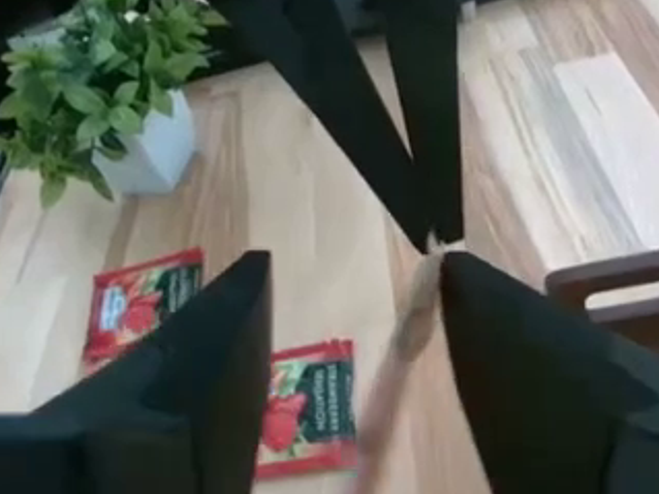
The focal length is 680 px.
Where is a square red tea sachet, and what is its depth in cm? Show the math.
Position in the image: (306, 437)
Endpoints: (305, 348), (305, 472)
Apparent span = 472 - 348 = 124 px
Physical span ≈ 6.3 cm
Distance from the camera = focal length × physical span / apparent span = 680 × 6.3 / 124 = 34.5 cm
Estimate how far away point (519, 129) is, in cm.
43.3
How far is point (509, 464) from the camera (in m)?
0.081
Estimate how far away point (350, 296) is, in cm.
37.6
